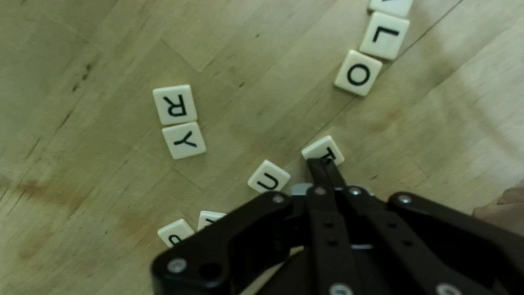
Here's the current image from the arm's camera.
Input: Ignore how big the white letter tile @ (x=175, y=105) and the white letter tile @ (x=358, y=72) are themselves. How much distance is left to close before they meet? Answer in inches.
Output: 3 inches
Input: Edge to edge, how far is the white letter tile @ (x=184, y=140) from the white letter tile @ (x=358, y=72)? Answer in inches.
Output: 3 inches
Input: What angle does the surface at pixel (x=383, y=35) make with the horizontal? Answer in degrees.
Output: 3 deg
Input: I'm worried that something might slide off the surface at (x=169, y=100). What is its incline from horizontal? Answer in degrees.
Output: 2 deg
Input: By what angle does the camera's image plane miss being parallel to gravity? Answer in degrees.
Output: 65 deg
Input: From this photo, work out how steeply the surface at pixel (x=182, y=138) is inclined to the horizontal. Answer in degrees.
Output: 2 deg
